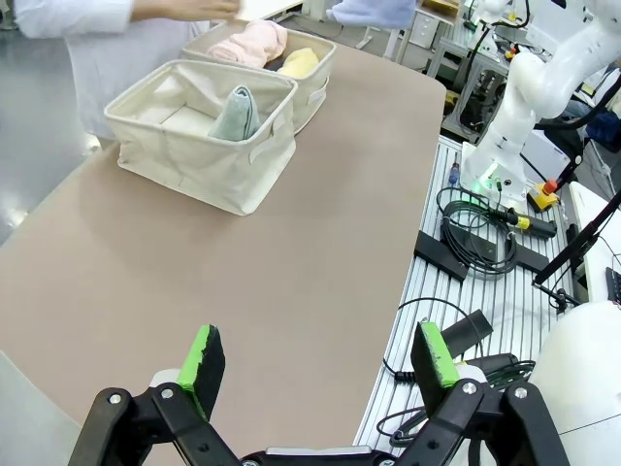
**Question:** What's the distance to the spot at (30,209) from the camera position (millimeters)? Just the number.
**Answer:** 1472

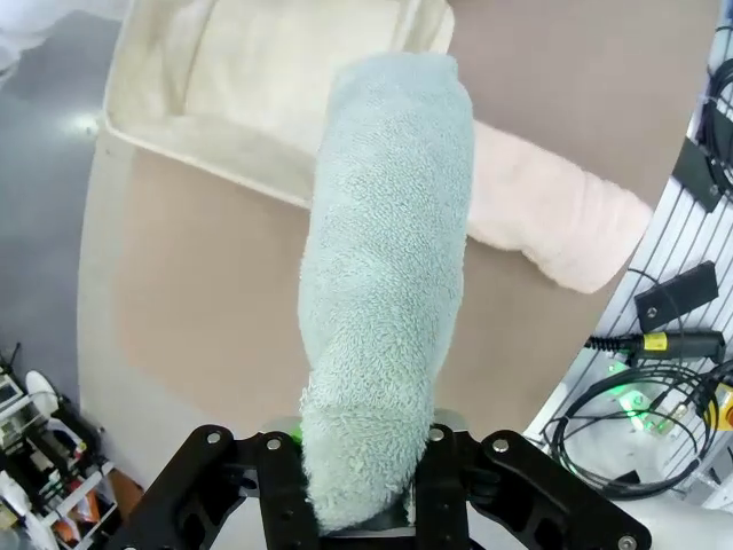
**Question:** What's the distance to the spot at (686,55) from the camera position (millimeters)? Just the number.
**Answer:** 295

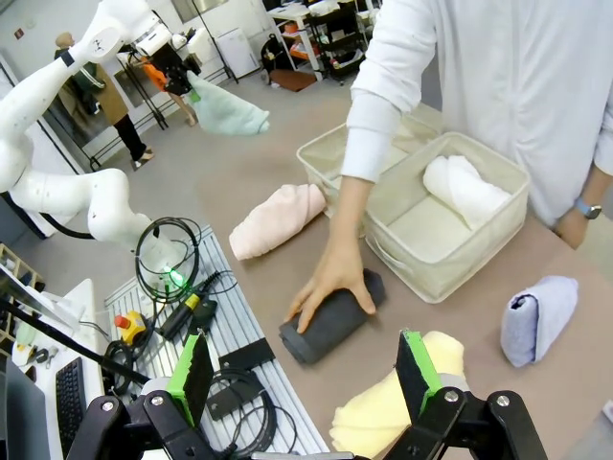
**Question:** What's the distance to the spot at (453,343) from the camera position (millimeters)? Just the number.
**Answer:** 468

